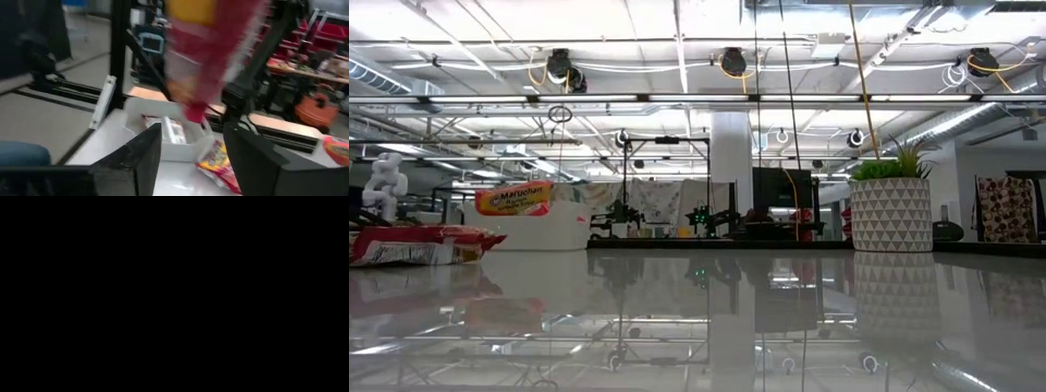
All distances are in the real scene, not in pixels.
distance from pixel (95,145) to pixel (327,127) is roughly 3.1 m
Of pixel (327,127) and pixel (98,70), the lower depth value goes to pixel (327,127).
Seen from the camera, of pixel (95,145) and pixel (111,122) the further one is pixel (111,122).
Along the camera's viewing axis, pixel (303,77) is 2.8 m out.
